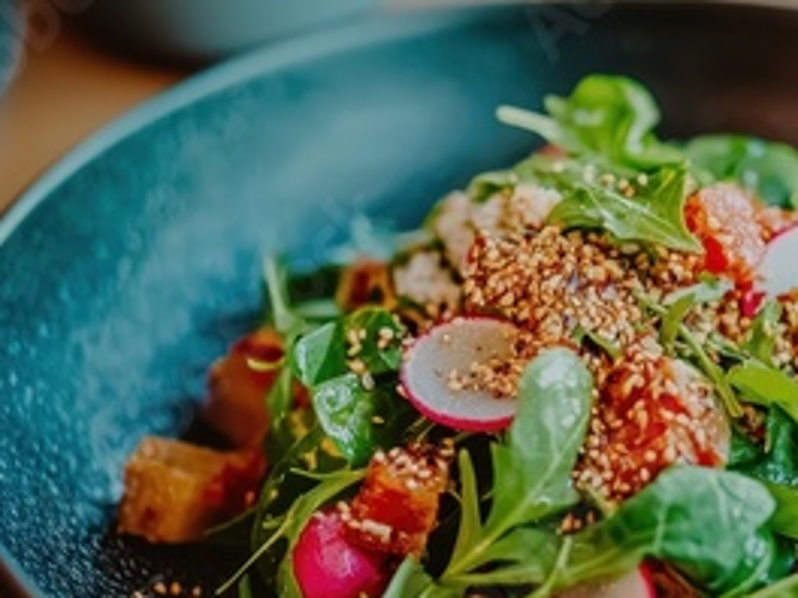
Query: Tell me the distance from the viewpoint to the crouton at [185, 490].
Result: The depth is 43.2 centimetres.
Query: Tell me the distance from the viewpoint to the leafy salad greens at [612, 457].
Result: The depth is 39.1 centimetres.
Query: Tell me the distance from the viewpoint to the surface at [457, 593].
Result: The depth is 39.0 centimetres.
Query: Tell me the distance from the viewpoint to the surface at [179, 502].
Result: The depth is 43.2 centimetres.
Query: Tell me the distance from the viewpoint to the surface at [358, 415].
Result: The depth is 41.5 centimetres.
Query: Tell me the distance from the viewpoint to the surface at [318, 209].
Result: The depth is 50.9 centimetres.
